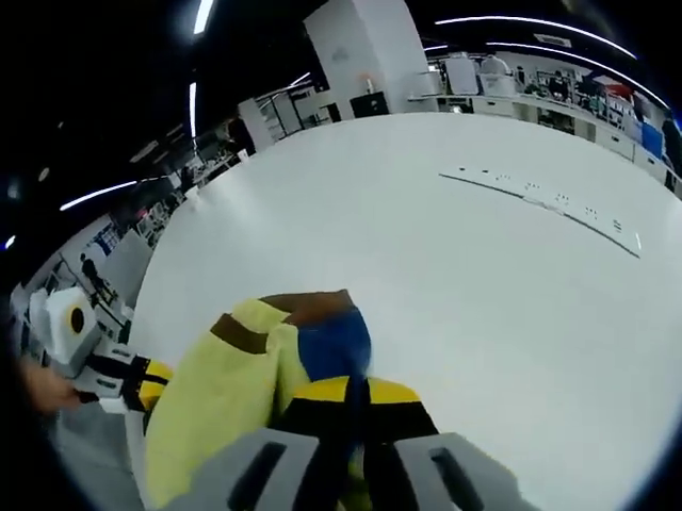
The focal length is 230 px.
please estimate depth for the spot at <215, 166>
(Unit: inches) Estimated at 145.6 in.
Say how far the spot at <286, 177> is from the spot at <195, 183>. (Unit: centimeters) 466.6 cm
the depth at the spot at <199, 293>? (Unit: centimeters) It's 25.1 cm away.
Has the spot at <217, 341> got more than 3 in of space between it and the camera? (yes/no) Yes
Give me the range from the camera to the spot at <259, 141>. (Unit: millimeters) About 4697 mm.
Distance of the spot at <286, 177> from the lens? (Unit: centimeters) Roughly 49.5 cm from the viewpoint.
